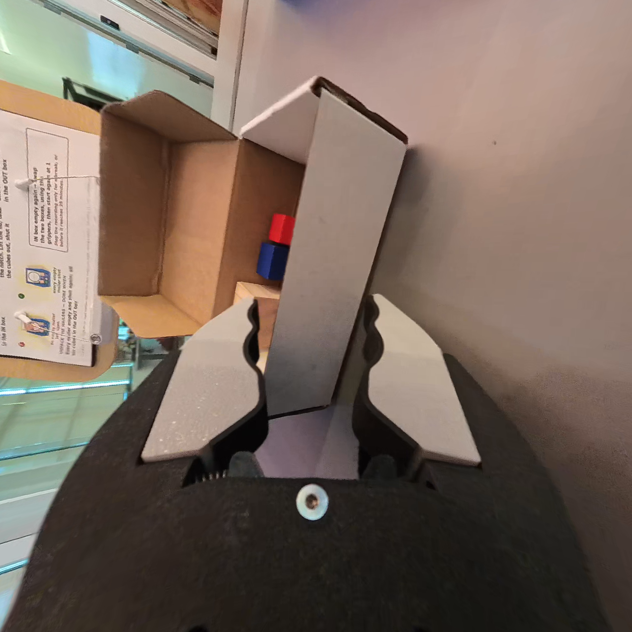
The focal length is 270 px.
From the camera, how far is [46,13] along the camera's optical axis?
2596 mm

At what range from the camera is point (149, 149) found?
0.748 ft

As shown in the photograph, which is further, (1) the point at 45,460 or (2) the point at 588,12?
(1) the point at 45,460

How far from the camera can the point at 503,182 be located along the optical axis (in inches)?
3.83

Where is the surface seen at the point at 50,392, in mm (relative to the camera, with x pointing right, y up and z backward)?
(-4194, -1209, -4188)

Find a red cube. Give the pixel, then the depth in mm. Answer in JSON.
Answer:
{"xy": [281, 228], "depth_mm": 196}

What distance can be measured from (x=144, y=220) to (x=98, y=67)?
467.4 cm

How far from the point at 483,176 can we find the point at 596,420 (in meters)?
0.09

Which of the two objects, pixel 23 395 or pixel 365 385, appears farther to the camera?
pixel 23 395

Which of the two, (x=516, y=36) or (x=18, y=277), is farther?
(x=18, y=277)

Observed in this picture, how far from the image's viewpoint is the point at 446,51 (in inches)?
4.63

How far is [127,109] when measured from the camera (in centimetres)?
19.0

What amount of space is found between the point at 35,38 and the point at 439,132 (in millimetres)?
4944

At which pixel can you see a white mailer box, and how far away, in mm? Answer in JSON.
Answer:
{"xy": [342, 239], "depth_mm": 127}

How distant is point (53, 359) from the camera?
1.133 feet

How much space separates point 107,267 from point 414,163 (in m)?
0.26

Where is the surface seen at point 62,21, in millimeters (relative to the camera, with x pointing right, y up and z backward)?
(-2540, 2948, -2652)

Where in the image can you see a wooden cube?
(254, 290)

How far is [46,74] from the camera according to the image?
3181mm

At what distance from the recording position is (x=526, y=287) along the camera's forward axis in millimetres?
90

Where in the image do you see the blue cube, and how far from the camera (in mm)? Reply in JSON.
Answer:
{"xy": [272, 261], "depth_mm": 195}
